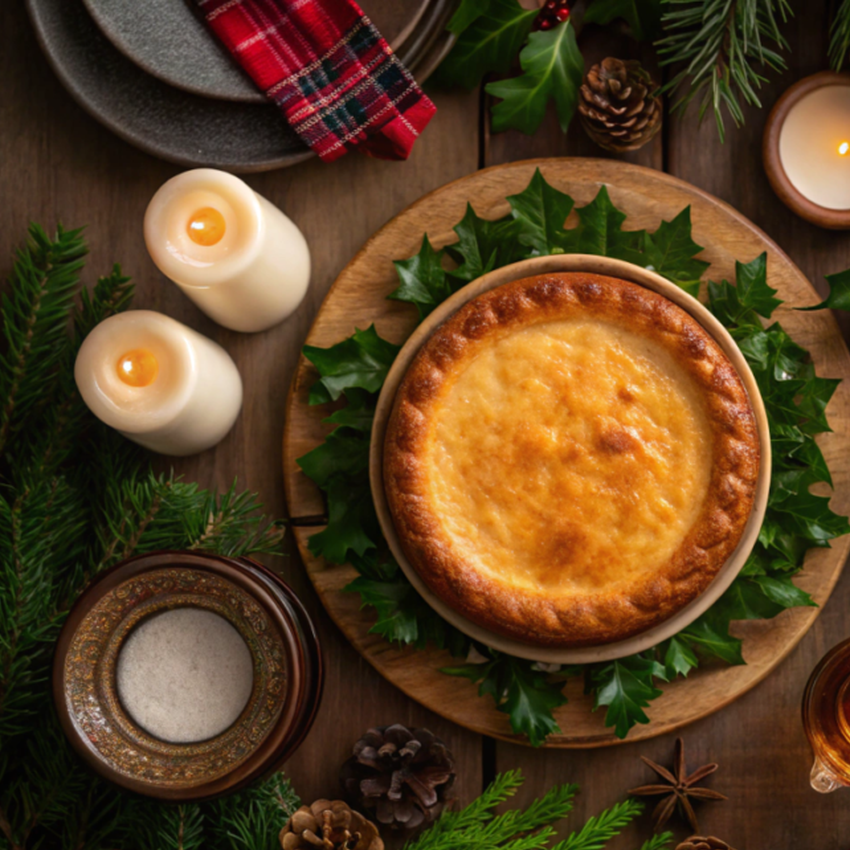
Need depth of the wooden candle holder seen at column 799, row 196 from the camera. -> It's roughly 61.4cm from the lens.
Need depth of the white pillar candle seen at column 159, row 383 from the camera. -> It's roughly 56.2cm from the lens.
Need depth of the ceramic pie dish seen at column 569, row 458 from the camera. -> It's roughly 56.3cm from the lens.
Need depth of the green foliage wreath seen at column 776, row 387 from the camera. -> It's roughly 59.0cm from the lens.
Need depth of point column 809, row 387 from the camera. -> It's roughly 59.5cm from the lens.
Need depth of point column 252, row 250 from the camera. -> It's roughly 55.9cm from the lens.
